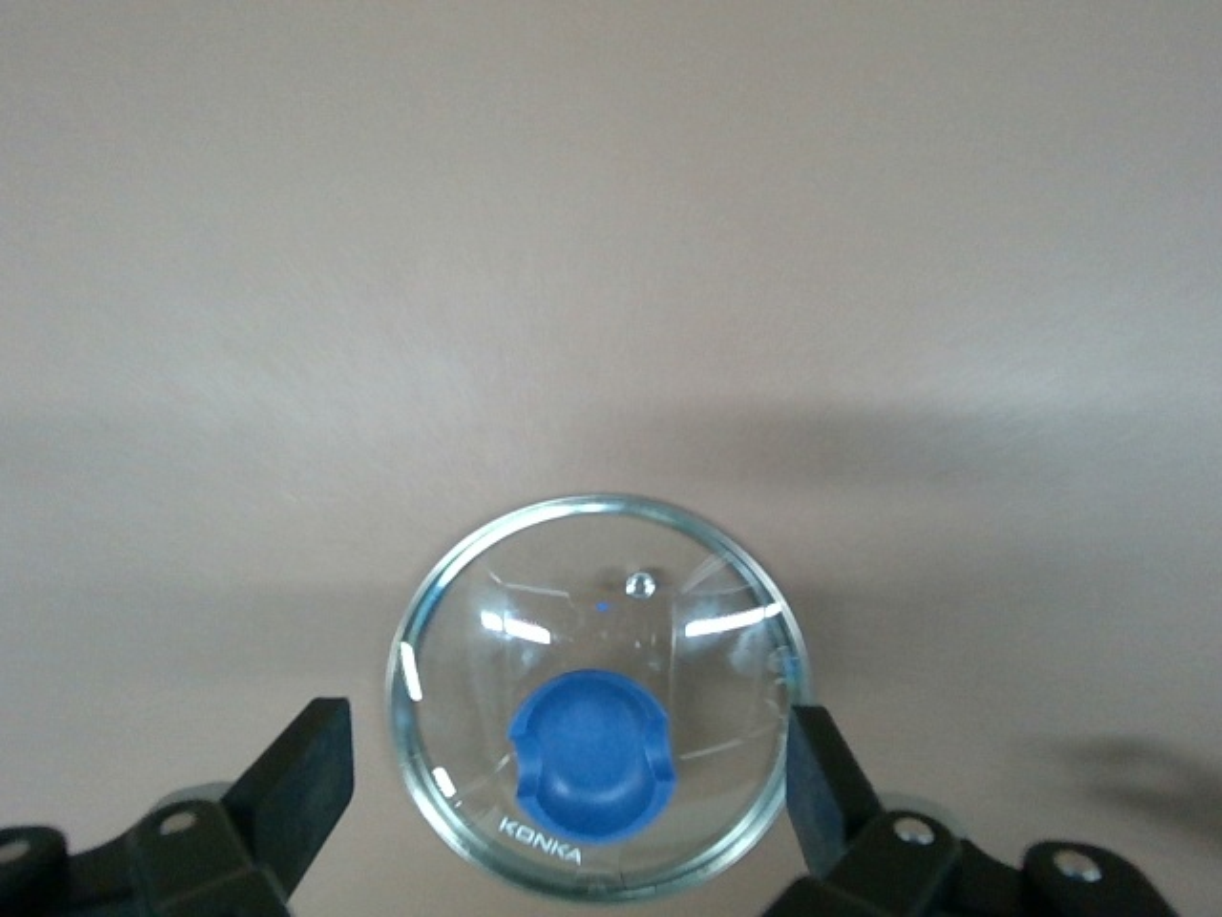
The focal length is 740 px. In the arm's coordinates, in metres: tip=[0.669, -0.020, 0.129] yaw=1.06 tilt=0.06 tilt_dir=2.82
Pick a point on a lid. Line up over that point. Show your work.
Lid: pixel (596, 682)
Where the gripper would land: (596, 606)
Offset right in the image ≈ 0.002 m
Offset up in the image ≈ -0.015 m
Image right, in the arm's axes = (cos(yaw), sin(yaw)) = (cos(1.06), sin(1.06)) = (0.489, 0.872)
Image up, in the arm's axes = (-sin(yaw), cos(yaw)) = (-0.872, 0.489)
Move = offset right × image right + offset up × image up = 0.002 × (0.489, 0.872) + (-0.015) × (-0.872, 0.489) = (0.014, -0.006) m
Target = tip + move = (0.669, -0.020) + (0.014, -0.006) = (0.683, -0.026) m
Length of the move = √(0.014² + (-0.006)²) = 0.015 m
Lined up already (within 0.02 m)? 0.015 < 0.02, so yes
